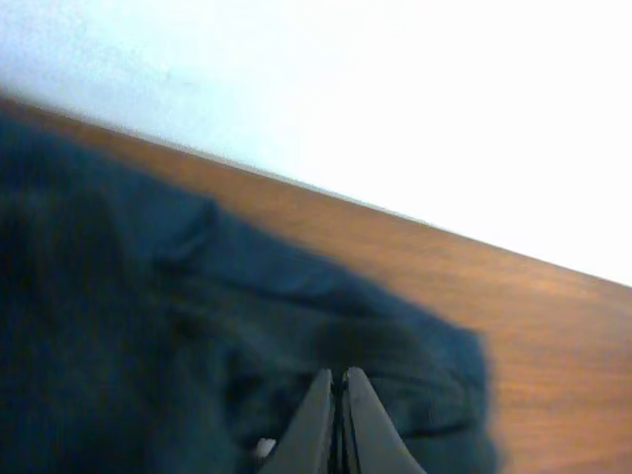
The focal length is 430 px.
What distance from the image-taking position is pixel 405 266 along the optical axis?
249 mm

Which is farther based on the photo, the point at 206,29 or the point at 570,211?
the point at 570,211

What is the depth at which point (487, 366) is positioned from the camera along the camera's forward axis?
26.2cm

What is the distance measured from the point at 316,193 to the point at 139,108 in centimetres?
9.4

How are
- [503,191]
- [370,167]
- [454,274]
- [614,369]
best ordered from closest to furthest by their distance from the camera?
[370,167] < [503,191] < [454,274] < [614,369]

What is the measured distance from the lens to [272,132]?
18.7 centimetres

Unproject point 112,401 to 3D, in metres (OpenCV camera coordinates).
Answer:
(-0.064, 0.052, 0.140)

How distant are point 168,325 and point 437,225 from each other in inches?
7.18

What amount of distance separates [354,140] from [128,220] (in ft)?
0.325

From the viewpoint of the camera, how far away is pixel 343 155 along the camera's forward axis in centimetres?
20.5

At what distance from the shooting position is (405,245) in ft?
0.835

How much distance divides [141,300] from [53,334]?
0.028 metres

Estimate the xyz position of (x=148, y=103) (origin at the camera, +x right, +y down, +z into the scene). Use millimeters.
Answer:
(-64, -51, 169)

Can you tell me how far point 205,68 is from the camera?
154 millimetres

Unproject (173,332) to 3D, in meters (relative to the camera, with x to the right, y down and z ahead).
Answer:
(-0.051, 0.034, 0.160)

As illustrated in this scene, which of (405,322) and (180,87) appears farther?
(405,322)

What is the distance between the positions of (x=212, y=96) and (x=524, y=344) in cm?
25.8

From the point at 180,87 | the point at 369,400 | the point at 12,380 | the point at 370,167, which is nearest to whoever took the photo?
the point at 369,400

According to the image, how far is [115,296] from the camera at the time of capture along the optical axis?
0.497 feet

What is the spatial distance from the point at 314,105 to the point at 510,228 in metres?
0.182

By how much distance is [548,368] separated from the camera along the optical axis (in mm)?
299

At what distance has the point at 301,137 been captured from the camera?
0.629ft

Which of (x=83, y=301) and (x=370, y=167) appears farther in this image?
(x=370, y=167)
